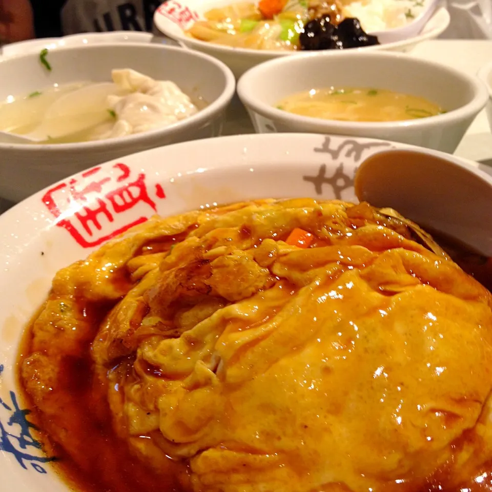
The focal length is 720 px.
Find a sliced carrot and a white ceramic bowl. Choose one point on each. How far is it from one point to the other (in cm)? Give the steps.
Sliced carrot: at (300, 238), depth ≈ 23.1 cm
White ceramic bowl: at (372, 76), depth ≈ 36.2 cm
Offset across the image ≈ 9.4 cm
Depth offset = 36.2 − 23.1 = 13.1 cm
Distance = √(offset across the image² + depth offset²) = √(9.4² + 13.1²) = 16.1 cm
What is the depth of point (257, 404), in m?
0.206
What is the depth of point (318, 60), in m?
0.360
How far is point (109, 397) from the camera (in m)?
0.231
